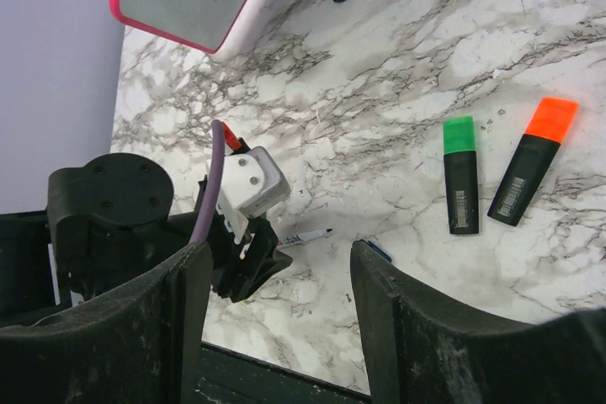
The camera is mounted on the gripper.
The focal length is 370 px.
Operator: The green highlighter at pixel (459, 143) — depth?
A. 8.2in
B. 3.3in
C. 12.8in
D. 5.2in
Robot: C.
